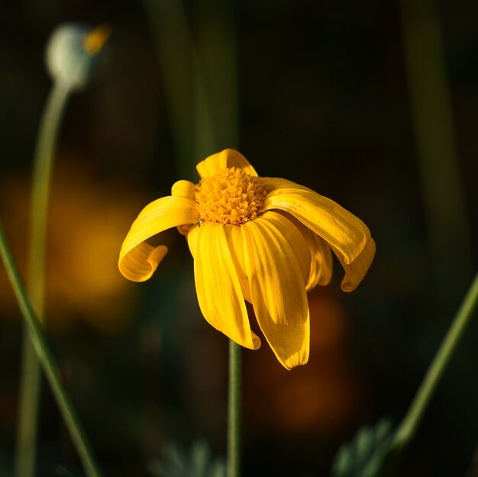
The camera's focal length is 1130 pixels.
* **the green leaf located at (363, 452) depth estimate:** 22 centimeters
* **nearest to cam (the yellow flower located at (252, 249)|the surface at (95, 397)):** the yellow flower located at (252, 249)
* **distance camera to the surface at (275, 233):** 18 centimeters
